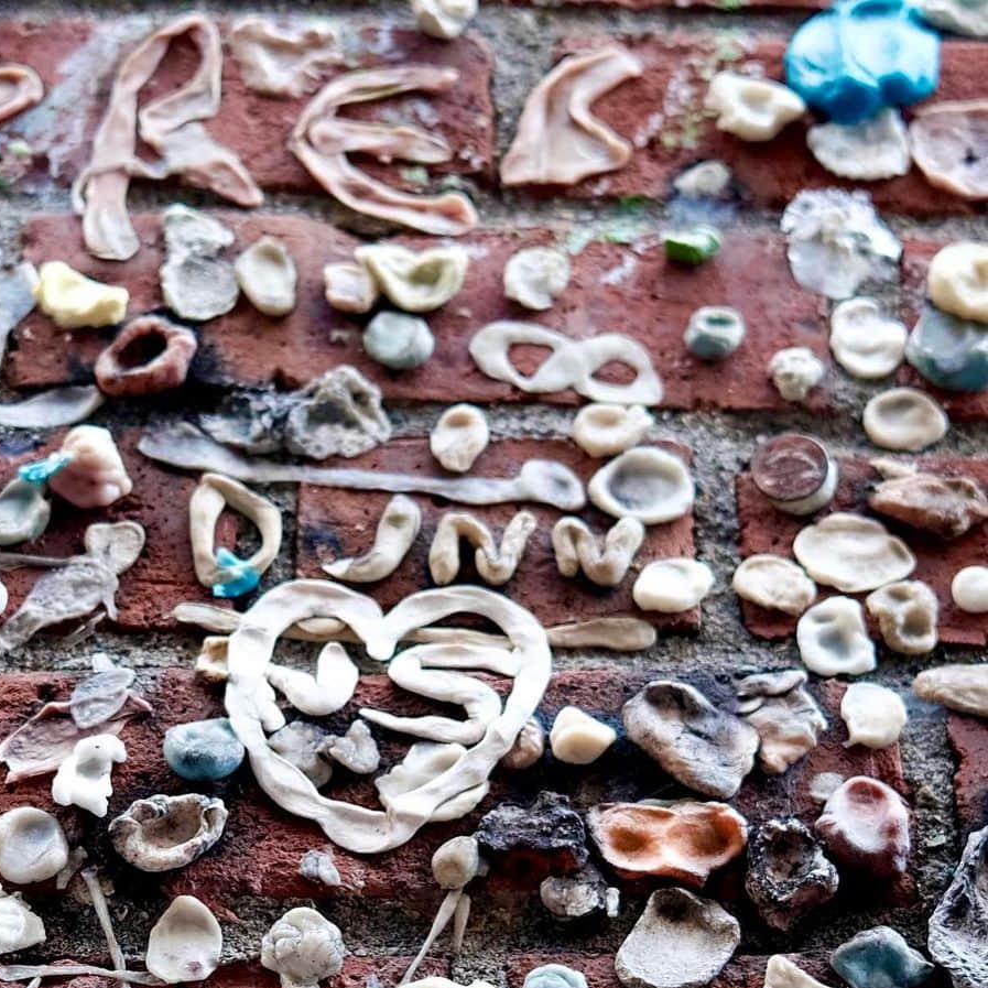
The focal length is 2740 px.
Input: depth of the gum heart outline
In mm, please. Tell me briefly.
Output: 626 mm, roughly.
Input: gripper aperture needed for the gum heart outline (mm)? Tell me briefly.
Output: Best guess: 72 mm.
